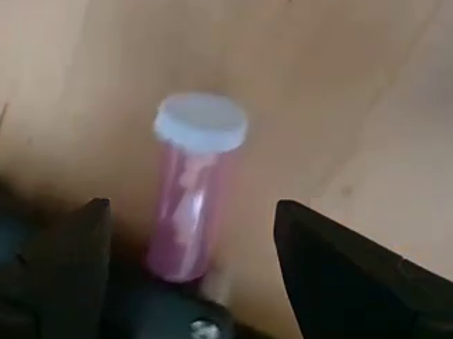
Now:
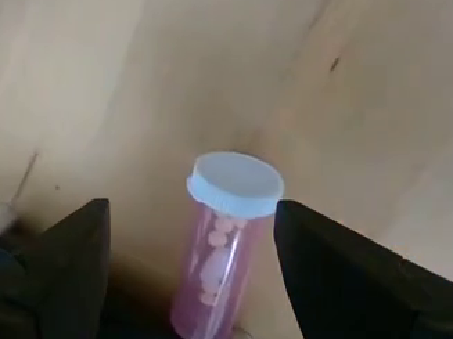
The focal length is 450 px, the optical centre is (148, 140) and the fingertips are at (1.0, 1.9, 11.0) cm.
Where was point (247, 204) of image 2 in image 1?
[213, 140]
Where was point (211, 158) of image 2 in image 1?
[175, 100]
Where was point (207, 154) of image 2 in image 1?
[171, 97]
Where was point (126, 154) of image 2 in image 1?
[93, 101]
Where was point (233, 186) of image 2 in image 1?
[199, 125]
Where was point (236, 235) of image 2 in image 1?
[206, 172]
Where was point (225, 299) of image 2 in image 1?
[199, 235]
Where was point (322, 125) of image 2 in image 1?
[279, 59]
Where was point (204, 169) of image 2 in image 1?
[169, 111]
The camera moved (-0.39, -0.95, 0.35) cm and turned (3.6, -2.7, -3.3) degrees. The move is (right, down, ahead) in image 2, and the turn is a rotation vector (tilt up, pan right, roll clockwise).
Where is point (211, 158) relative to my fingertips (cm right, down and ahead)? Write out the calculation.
Match in image 1: (175, 100)
Lens distortion: small
Without the rotation = (175, 100) rotated by (-3.6, 2.7, 3.3) degrees = (198, 130)
Shift in y = 130 - 158 = -28 px
Pixels from centre = 130 - 140 = -10 px
Depth = (focal length * move down - pixels from centre * move ahead) / shift = (450 * (-0.95) - (-10) * 0.35) / (-28) = (-427.5 - (-3.5)) / (-28) = -424 / (-28) = 15.1 cm
Right of the camera = (x - centre x) * depth / focal length = (211 - 148) * 15.1 / 450 = 2.1 cm
Down from the camera = (y - centre y) * depth / focal length = (158 - 140) * 15.1 / 450 = 0.6 cm
From the fingertips = (right, down, depth) - fingertips = (2.1, 0.6, 15.1) - (1.0, 1.9, 11.0) = (1.1, -1.3, 4.1) cm
Between the fingers? no
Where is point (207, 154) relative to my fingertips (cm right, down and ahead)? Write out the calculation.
Match in image 1: (171, 97)
Lens distortion: small
Without the rotation = (171, 97) rotated by (-3.6, 2.7, 3.3) degrees = (194, 127)
Shift in y = 127 - 154 = -27 px
Pixels from centre = 127 - 140 = -13 px
Depth = (focal length * move down - pixels from centre * move ahead) / shift = (450 * (-0.95) - (-13) * 0.35) / (-27) = (-427.5 - (-4.55)) / (-27) = -422.95 / (-27) = 15.7 cm
Right of the camera = (x - centre x) * depth / focal length = (207 - 148) * 15.7 / 450 = 2.1 cm
Down from the camera = (y - centre y) * depth / focal length = (154 - 140) * 15.7 / 450 = 0.5 cm
From the fingertips = (right, down, depth) - fingertips = (2.1, 0.5, 15.7) - (1.0, 1.9, 11.0) = (1.1, -1.4, 4.7) cm
Between the fingers? no
